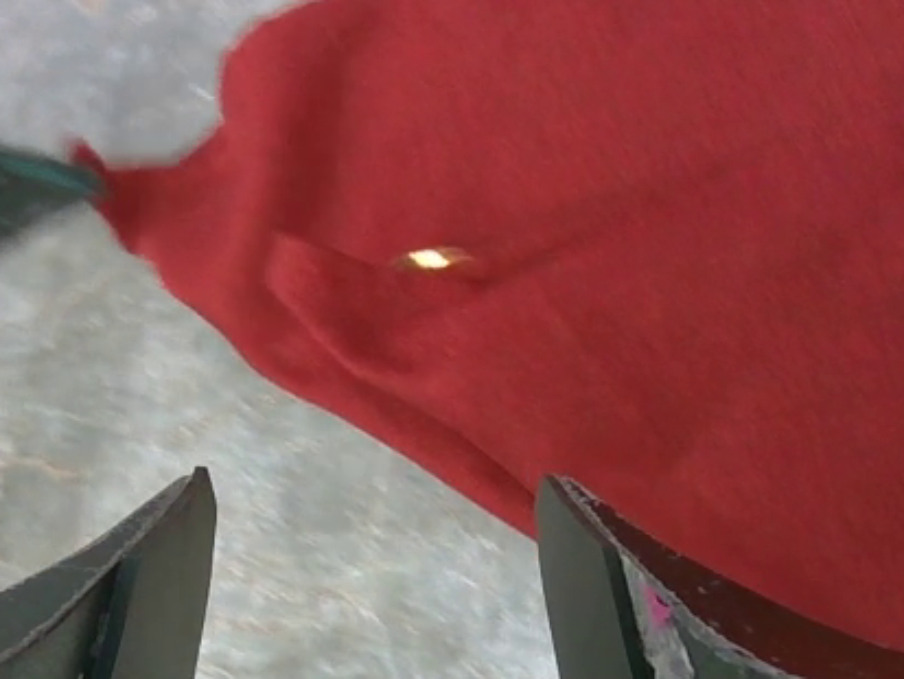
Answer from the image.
measured fingertip distance to the cloth @ [736, 119]	17.1 cm.
